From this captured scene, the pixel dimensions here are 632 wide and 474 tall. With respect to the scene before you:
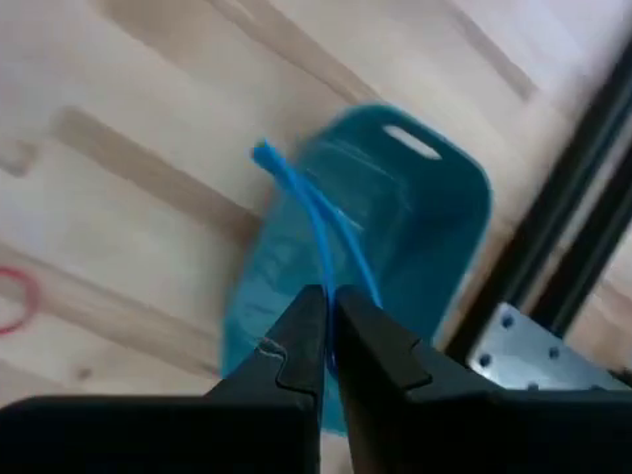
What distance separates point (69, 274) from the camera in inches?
8.43

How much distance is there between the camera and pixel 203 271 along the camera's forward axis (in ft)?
0.782

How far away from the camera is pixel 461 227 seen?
0.231 metres

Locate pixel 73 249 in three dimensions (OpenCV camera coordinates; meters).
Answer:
(-0.124, 0.006, 0.213)

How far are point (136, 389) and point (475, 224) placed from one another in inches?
8.10

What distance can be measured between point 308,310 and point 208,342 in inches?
6.92

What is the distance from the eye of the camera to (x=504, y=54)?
28.3 cm

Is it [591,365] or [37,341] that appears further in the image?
[591,365]

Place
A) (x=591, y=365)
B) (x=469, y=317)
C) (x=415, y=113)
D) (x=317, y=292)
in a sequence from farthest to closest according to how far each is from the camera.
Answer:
(x=591, y=365) → (x=469, y=317) → (x=415, y=113) → (x=317, y=292)

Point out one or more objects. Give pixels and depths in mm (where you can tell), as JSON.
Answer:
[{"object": "thin blue rubber band", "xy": [316, 231]}, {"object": "blue basket", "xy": [403, 225], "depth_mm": 268}]

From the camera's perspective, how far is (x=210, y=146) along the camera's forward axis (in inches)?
8.98

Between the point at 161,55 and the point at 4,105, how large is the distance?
3.02 inches

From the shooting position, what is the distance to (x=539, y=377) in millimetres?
311

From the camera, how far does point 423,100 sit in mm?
268

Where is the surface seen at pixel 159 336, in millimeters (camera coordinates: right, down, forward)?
(-87, 56, 236)

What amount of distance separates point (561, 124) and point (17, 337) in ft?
1.198

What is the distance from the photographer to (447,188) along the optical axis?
0.238 meters
